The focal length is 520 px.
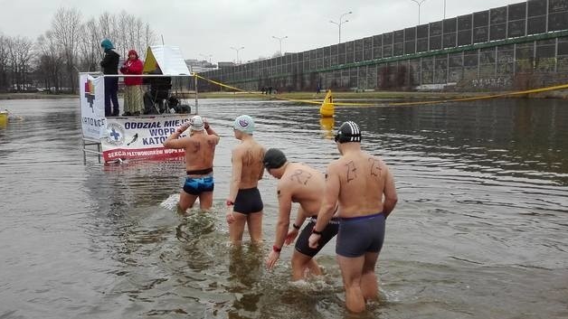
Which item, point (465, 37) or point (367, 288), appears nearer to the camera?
point (367, 288)

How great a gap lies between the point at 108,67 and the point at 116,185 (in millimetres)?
3471

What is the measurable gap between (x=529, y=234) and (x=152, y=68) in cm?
1039

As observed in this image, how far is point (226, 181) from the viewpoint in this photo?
12424 millimetres

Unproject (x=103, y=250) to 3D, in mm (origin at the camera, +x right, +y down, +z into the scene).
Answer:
(-2556, 1294, 7192)

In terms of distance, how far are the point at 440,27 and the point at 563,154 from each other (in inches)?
2108

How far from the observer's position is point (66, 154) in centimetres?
1753

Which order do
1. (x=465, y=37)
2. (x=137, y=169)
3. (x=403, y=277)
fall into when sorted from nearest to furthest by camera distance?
(x=403, y=277), (x=137, y=169), (x=465, y=37)

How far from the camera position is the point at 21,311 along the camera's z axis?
17.3 feet

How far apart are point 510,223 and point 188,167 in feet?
17.3

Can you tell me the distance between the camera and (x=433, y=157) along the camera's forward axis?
1530 centimetres

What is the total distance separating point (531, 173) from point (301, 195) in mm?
9252

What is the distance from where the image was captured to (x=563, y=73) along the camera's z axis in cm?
4468

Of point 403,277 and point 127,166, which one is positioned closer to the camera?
point 403,277

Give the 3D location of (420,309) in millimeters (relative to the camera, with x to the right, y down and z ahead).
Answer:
(1403, 1550, 5355)

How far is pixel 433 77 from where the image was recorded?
201 ft

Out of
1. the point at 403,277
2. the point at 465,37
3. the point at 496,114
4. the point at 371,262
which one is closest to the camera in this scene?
the point at 371,262

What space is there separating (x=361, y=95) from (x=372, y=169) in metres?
61.5

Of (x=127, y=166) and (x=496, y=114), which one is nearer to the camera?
(x=127, y=166)

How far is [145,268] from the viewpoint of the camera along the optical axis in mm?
6482

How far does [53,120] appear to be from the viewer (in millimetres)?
35736

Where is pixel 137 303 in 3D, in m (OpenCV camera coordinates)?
(-1.58, 1.55, 5.47)

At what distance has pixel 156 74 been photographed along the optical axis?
13.9 metres
